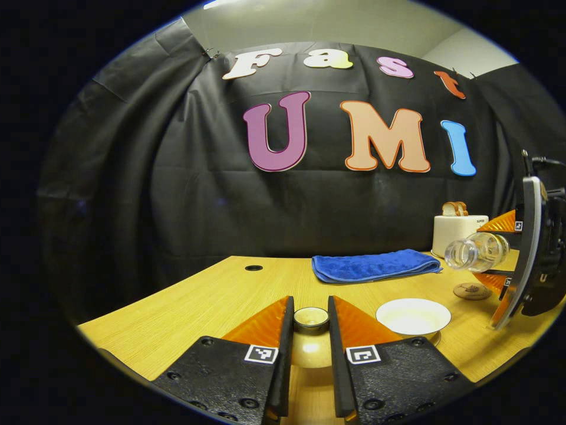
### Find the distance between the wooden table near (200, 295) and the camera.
13.2 in

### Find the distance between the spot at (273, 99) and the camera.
24.9 in

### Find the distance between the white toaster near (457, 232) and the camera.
15.1 in

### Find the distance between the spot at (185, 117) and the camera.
23.9 in

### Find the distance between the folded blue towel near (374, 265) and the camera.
17.0 in

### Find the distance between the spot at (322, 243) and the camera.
25.7 in

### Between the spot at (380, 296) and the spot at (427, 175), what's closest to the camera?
The spot at (380, 296)

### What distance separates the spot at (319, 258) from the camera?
21.2 in

